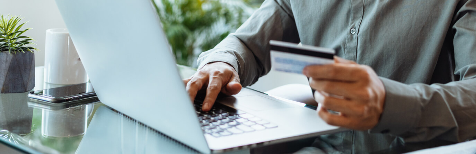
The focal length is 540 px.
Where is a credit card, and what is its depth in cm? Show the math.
Location: (298, 56)
Edge pixels: (271, 56), (333, 56)
Span in pixels = 333 - 271 = 62 px
Real span ≈ 8.0 cm
Depth = focal length × real span / span in pixels = 540 × 8.0 / 62 = 69.7 cm
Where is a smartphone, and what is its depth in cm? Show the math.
Location: (64, 93)
Edge pixels: (28, 96), (94, 91)
Span in pixels = √((94 - 28)² + (96 - 91)²) = 66 px
Real span ≈ 13.2 cm
Depth = focal length × real span / span in pixels = 540 × 13.2 / 66 = 108.0 cm
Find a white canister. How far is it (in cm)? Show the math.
Location: (62, 59)
Edge pixels: (52, 28), (70, 84)
Span in pixels = √((70 - 52)² + (84 - 28)²) = 59 px
Real span ≈ 13.1 cm
Depth = focal length × real span / span in pixels = 540 × 13.1 / 59 = 119.9 cm
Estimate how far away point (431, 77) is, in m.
1.237
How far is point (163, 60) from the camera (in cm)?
72.1
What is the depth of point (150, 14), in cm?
70.8
